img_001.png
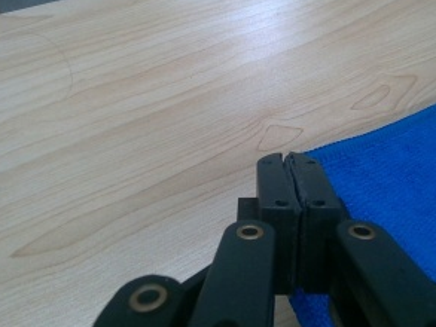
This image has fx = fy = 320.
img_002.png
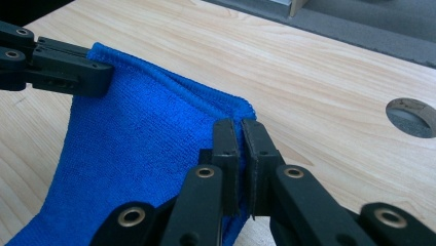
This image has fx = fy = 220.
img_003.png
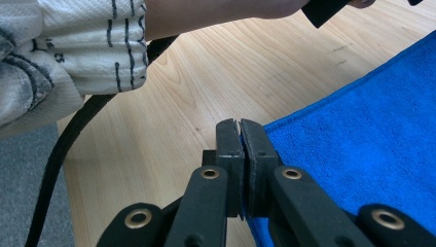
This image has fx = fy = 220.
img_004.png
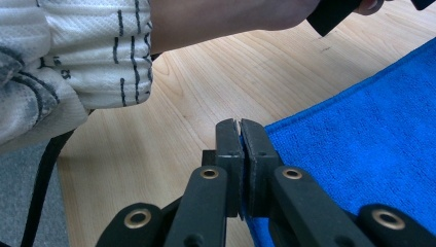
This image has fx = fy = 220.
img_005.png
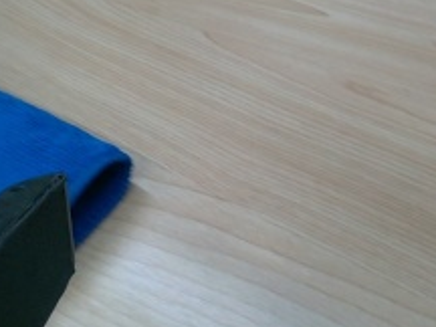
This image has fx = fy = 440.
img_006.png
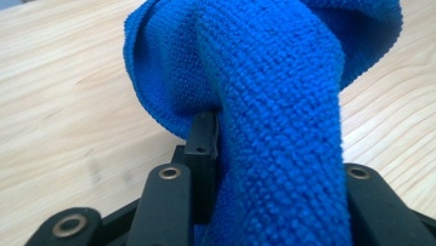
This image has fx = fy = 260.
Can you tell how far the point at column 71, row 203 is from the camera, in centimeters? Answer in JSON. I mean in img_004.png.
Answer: {"value_cm": 17.1}
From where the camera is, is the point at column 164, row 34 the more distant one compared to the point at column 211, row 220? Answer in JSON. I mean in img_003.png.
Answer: {"value": true}
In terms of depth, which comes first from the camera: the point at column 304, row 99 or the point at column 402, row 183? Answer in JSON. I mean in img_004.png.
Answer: {"value": "point at column 402, row 183"}
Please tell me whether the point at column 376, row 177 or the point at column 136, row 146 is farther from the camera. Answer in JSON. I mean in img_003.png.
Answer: {"value": "point at column 136, row 146"}
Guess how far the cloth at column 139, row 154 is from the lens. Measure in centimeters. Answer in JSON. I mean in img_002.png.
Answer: {"value_cm": 11.9}
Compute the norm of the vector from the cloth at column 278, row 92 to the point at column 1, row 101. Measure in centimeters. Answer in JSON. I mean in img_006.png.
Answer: {"value_cm": 27.6}
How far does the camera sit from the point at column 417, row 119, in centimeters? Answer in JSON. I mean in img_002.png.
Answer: {"value_cm": 21.9}
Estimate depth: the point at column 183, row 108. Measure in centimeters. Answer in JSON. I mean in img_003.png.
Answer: {"value_cm": 22.5}
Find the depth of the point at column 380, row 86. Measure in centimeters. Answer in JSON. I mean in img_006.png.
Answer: {"value_cm": 23.4}
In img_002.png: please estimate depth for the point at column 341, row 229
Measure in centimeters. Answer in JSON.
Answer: {"value_cm": 4.7}
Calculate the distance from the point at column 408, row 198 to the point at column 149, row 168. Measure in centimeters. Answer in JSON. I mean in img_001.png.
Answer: {"value_cm": 13.7}
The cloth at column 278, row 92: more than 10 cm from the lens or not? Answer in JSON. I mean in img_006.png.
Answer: {"value": false}
